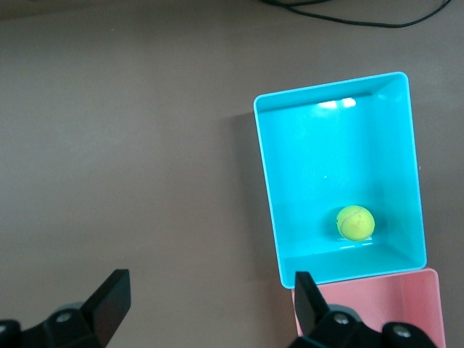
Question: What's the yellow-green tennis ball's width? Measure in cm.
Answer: 6.4 centimeters

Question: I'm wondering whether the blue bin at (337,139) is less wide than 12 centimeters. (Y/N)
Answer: N

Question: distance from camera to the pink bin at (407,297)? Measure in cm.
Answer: 55.6 centimeters

